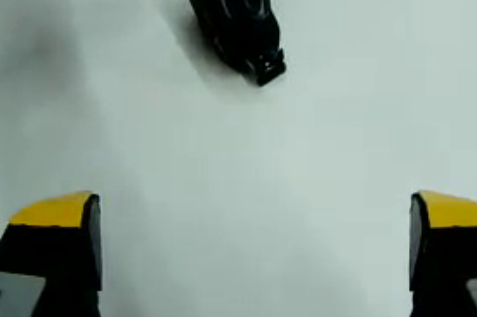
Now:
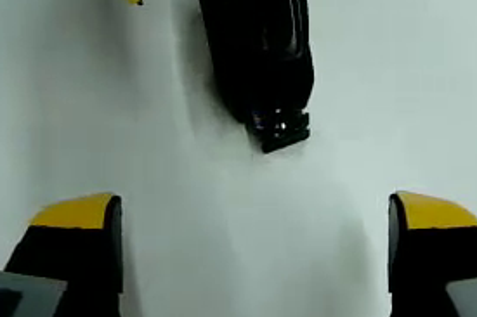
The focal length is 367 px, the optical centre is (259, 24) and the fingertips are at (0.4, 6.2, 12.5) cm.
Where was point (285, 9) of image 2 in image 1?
out of view
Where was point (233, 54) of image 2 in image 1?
[226, 22]
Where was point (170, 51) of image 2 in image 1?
[171, 42]
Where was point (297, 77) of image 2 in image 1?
[269, 29]
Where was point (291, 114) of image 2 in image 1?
[270, 56]
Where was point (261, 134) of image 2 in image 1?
[254, 73]
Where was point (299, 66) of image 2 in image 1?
[268, 22]
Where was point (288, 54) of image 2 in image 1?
[260, 16]
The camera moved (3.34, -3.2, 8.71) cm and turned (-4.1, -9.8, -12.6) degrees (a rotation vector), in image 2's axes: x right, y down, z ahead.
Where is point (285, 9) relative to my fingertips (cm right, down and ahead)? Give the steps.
Same point in image 1: out of view, so can't triangulate
Estimated depth ≈ 14.7 cm
Right of the camera = (x - centre x) × depth / focal length = (285 - 259) × 14.7 / 367 = 1.0 cm
Down from the camera = (y - centre y) × depth / focal length = (9 - 24) × 14.7 / 367 = -0.6 cm
Offset = (right, down, depth) - fingertips = (1.0, -0.6, 14.7) - (0.4, 6.2, 12.5) = (0.6, -6.8, 2.2) cm
Between the fingers? no
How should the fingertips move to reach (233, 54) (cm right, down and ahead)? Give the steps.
Same point in image 1: (226, 22)
Lens distortion: small
With the camera's turn undone = (226, 22) rotated by (4.1, 9.8, 12.6) degrees = (293, -4)
Shift in x = 293 - 233 = 60 px
Pixels from centre = 293 - 259 = 34 px
Depth = (focal length × move right - pixels from centre × move ahead) / shift = (367 × 3.34 - 34 × 8.71) / 60 = (1225.78 - 296.14) / 60 = 929.64 / 60 = 15.5 cm
Right of the camera = (x - centre x) × depth / focal length = (233 - 259) × 15.5 / 367 = -1.1 cm
Down from the camera = (y - centre y) × depth / focal length = (54 - 24) × 15.5 / 367 = 1.3 cm
Offset = (right, down, depth) - fingertips = (-1.1, 1.3, 15.5) - (0.4, 6.2, 12.5) = (-1.5, -4.9, 3.0) cm
Between the fingers? no
